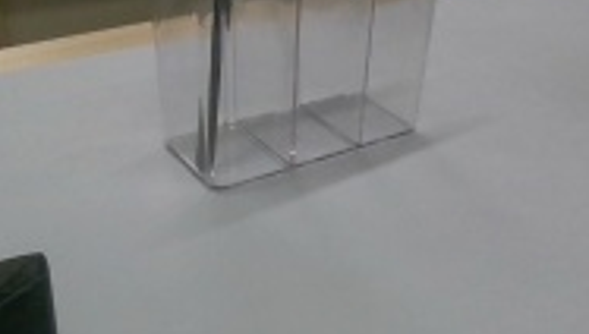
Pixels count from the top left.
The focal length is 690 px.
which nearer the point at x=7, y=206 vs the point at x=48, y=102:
the point at x=7, y=206
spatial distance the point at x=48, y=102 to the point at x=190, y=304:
19 centimeters
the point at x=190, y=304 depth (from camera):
25 centimeters
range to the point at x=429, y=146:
36 centimeters
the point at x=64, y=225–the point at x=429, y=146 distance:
19 centimeters
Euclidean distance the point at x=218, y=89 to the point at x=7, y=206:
11 centimeters
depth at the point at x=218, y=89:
29 centimeters
